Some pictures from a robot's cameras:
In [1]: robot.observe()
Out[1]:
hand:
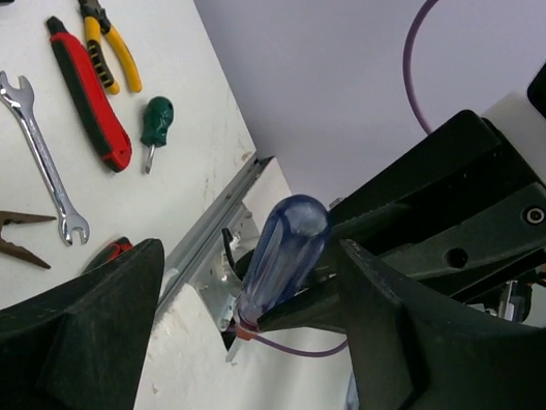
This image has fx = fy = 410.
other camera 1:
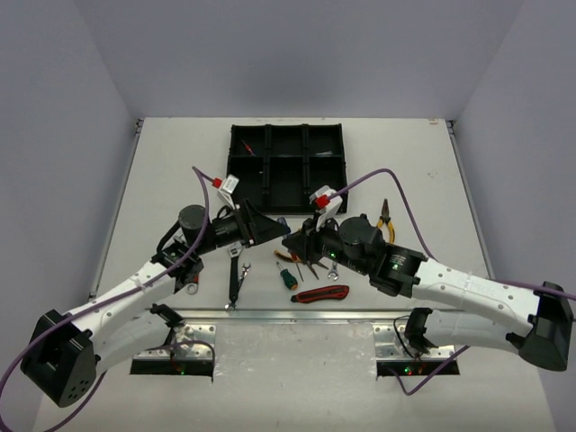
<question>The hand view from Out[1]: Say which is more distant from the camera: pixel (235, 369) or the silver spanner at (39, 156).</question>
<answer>Pixel (235, 369) is further away.</answer>
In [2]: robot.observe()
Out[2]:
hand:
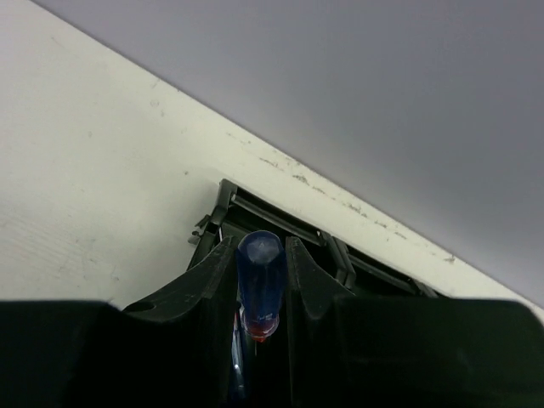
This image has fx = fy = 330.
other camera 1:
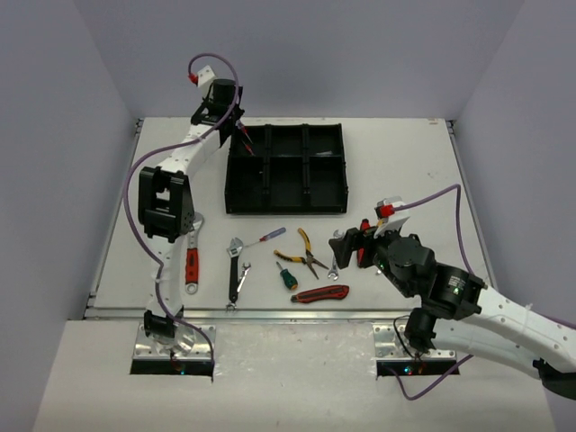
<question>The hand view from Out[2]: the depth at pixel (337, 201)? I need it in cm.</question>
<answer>Looks like 37.2 centimeters.</answer>
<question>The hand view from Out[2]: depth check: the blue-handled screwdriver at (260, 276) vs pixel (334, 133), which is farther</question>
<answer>It would be pixel (334, 133).</answer>
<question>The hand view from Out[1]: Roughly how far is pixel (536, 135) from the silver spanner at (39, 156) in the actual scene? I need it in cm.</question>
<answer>Best guess: 35.6 centimeters.</answer>
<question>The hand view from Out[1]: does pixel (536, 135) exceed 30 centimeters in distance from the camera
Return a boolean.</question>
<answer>false</answer>
